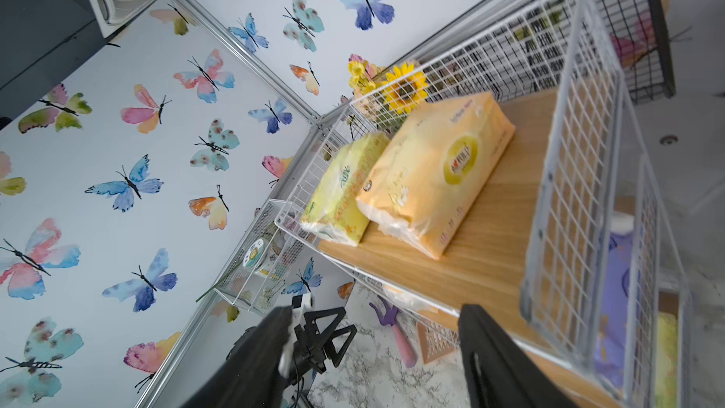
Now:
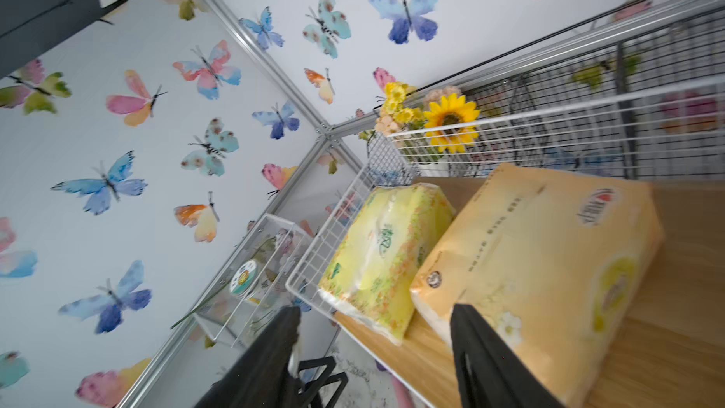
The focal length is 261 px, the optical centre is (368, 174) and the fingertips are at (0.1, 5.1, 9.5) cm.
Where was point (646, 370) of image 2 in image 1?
[491, 209]
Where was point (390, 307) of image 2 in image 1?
[343, 215]
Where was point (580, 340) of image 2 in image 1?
[437, 187]
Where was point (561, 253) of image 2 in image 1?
[434, 143]
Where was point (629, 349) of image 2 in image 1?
[485, 201]
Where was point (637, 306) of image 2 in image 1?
[494, 175]
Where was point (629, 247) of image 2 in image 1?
[470, 129]
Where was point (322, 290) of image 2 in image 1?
[302, 223]
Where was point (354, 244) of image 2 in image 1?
[324, 186]
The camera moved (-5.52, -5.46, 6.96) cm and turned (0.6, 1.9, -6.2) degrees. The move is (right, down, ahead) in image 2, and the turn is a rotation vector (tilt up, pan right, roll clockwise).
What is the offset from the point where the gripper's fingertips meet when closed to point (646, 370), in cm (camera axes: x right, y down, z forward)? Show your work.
Match in image 1: (491, 209)
Lens distortion: small
Corrected for the turn = (491, 209) rotated by (-0.6, -1.9, 6.2) degrees = (476, 224)
Disparity in x = 476 - 646 = -170 px
Pixels from centre = 476 - 368 = 108 px
Depth = (focal length · move right - pixels from centre · move ahead) / disparity = (261 · (-5.52) - 108 · 6.96) / (-170) = (-1440.72 - 751.68) / (-170) = -2192.4 / (-170) = 12.9 cm
Right of the camera ≈ 13.8 cm
Down from the camera ≈ 9.1 cm
From the fingertips = (right, down, depth) - fingertips = (13.8, 9.1, 12.9) - (0.1, 5.1, 9.5) = (13.7, 4.0, 3.4) cm
Between the fingers? no
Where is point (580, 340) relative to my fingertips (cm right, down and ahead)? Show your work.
Match in image 1: (437, 187)
Lens distortion: small
Corrected for the turn = (437, 187) rotated by (-0.6, -1.9, 6.2) degrees = (426, 196)
Disparity in x = 426 - 580 = -154 px
Pixels from centre = 426 - 368 = 58 px
Depth = (focal length · move right - pixels from centre · move ahead) / disparity = (261 · (-5.52) - 58 · 6.96) / (-154) = (-1440.72 - 403.68) / (-154) = -1844.4 / (-154) = 12.0 cm
Right of the camera ≈ 9.8 cm
Down from the camera ≈ 7.2 cm
From the fingertips = (right, down, depth) - fingertips = (9.8, 7.2, 12.0) - (0.1, 5.1, 9.5) = (9.7, 2.1, 2.5) cm
Between the fingers? no
